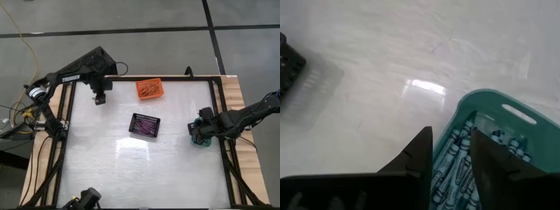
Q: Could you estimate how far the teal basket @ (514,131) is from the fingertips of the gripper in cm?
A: 11.8 cm
